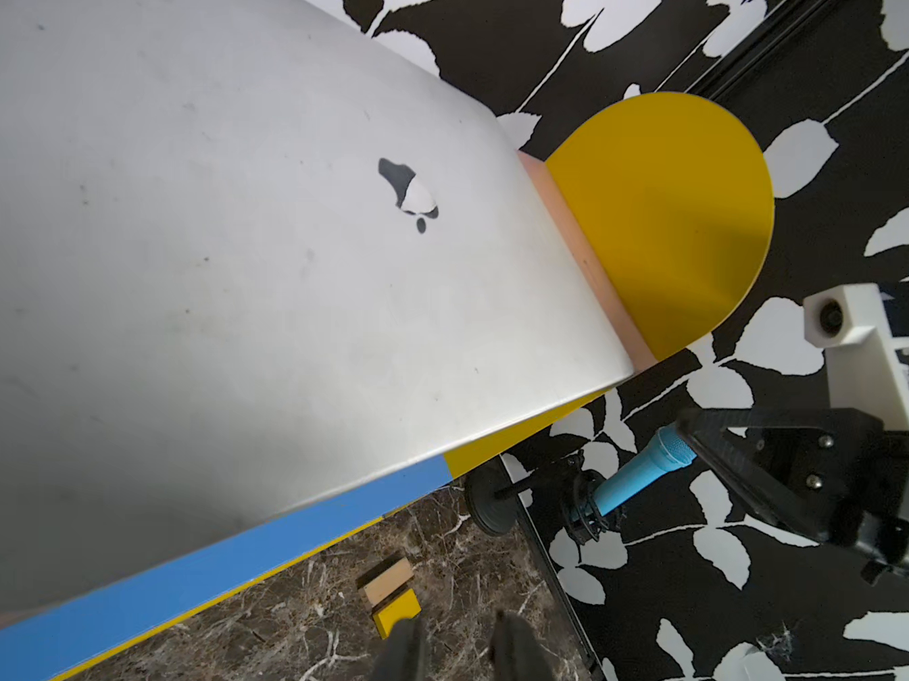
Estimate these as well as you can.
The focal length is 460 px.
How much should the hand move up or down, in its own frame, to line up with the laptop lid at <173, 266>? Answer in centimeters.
up: 6.0 cm
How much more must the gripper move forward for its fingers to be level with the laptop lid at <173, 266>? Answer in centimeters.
5.0 cm
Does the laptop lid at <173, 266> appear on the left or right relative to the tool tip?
left
